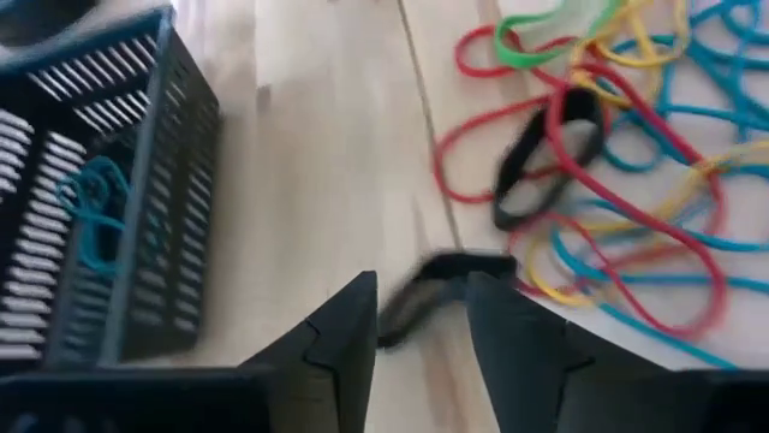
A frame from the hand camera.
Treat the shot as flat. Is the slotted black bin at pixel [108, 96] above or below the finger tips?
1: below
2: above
2: above
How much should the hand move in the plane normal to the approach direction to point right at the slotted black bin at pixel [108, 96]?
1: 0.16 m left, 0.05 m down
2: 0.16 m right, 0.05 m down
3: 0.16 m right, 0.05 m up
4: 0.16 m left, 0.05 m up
4: 0.16 m left, 0.05 m up
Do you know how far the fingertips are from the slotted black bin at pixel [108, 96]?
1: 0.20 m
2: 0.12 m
1: 0.20 m
